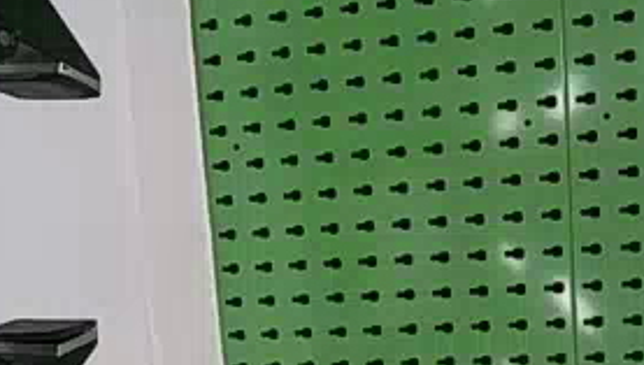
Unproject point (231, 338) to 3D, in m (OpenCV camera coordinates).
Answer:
(-0.133, 0.230, 0.725)

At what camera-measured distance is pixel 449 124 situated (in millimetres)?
682

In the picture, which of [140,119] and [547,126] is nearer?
[140,119]

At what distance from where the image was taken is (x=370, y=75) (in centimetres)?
69.3

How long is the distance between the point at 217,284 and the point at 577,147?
52.8 cm

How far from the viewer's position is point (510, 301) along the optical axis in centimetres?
67.9

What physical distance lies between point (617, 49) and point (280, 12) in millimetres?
445

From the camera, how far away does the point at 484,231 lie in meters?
0.68

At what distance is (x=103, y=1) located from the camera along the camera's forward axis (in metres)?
0.50

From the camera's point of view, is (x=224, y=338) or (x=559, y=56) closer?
(x=559, y=56)

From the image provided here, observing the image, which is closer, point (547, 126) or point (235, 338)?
point (547, 126)

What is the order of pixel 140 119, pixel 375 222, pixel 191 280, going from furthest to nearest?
1. pixel 375 222
2. pixel 191 280
3. pixel 140 119

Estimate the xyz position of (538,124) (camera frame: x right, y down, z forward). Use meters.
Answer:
(0.284, -0.076, 0.669)

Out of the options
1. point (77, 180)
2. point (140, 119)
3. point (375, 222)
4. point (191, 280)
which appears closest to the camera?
point (77, 180)

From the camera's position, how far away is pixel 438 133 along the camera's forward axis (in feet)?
2.25

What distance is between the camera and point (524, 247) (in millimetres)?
675

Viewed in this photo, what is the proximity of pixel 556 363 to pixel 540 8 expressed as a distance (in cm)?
47.4

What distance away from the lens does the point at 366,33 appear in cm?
69.1

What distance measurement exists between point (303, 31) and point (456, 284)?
1.337ft

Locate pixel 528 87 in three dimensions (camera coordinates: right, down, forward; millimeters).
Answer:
(271, -125, 669)

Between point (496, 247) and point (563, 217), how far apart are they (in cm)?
9.6

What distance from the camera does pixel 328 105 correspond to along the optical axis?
0.70 metres

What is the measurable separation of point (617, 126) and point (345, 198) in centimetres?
36.6
